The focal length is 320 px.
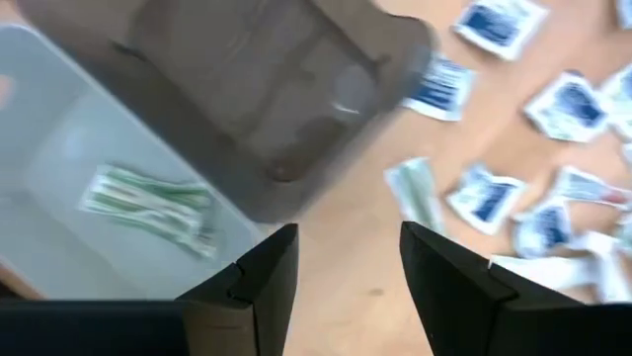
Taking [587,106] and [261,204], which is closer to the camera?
[261,204]

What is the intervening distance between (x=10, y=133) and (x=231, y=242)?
0.180 metres

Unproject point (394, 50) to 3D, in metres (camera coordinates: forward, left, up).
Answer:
(0.240, -0.059, 0.097)

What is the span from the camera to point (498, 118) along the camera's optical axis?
0.803 ft

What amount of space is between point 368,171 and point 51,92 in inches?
9.51

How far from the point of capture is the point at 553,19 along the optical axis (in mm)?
237

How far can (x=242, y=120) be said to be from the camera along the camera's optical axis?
0.244 metres

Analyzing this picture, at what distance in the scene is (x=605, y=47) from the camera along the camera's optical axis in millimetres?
239

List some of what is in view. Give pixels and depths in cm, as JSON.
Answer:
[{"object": "grey tray", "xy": [49, 119], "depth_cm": 23.9}]

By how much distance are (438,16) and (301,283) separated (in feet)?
0.757

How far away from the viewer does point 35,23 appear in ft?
0.574

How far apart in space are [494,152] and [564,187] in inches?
2.46

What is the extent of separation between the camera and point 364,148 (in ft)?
0.811

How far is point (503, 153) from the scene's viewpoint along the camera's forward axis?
24.8cm

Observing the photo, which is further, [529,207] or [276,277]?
[529,207]

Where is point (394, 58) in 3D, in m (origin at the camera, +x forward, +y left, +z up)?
(0.240, -0.059, 0.092)

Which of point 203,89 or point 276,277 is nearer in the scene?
point 276,277

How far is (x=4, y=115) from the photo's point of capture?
0.716 feet
